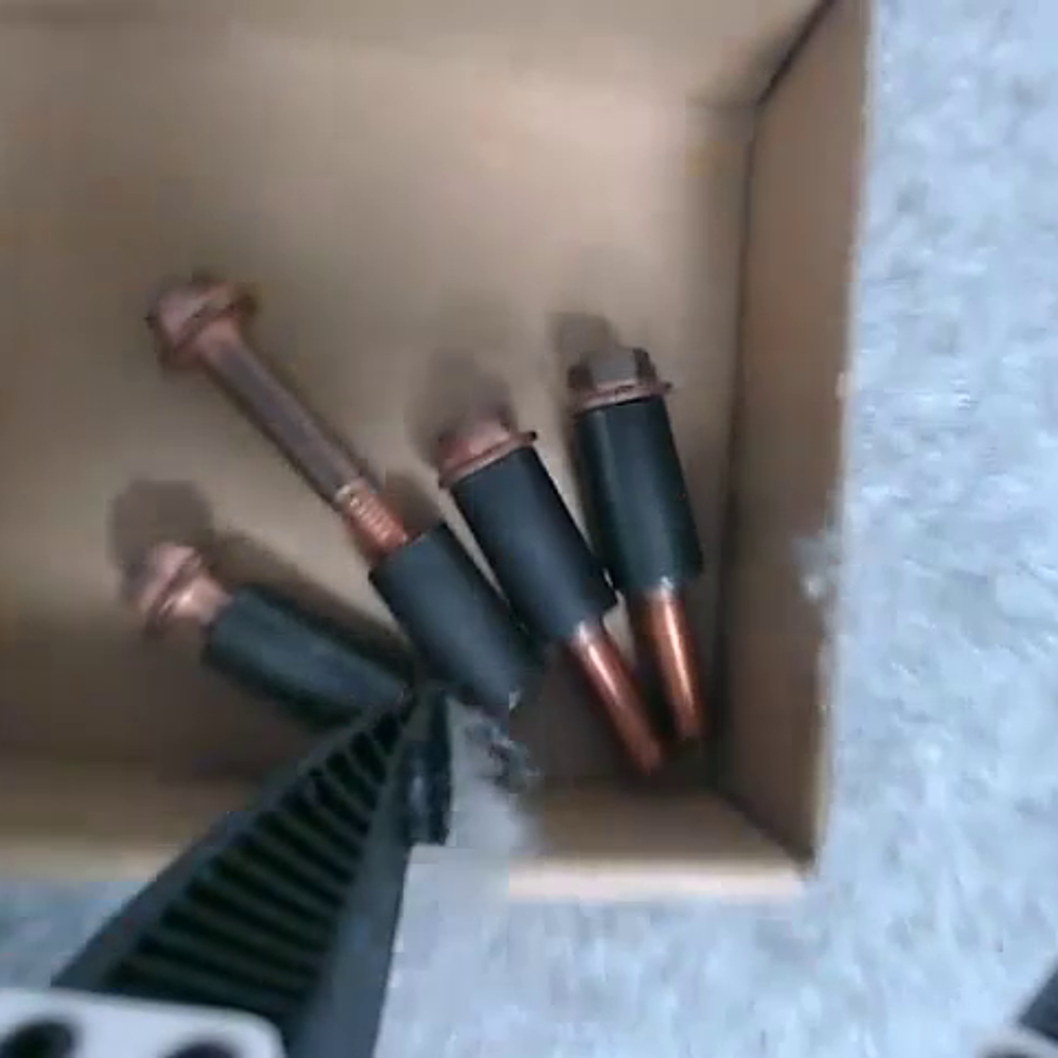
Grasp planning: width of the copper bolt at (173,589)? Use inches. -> 0.5 inches
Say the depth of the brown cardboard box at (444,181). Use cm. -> 19.7 centimeters
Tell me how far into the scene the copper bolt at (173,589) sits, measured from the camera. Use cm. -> 17.6 centimeters
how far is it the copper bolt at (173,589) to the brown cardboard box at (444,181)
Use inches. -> 3.7 inches
